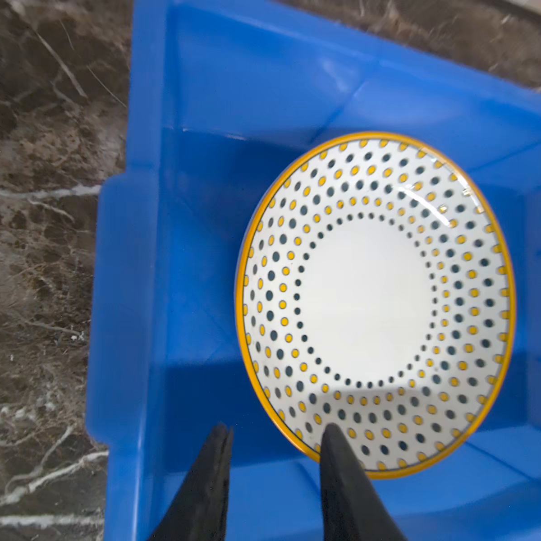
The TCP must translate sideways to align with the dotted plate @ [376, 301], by 8 centimetres right.
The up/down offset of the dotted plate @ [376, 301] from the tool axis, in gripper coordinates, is 3 centimetres down.
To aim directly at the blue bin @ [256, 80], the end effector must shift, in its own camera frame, up.
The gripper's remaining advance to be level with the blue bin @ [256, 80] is 12 centimetres.
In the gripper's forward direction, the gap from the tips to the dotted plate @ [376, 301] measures 13 centimetres.
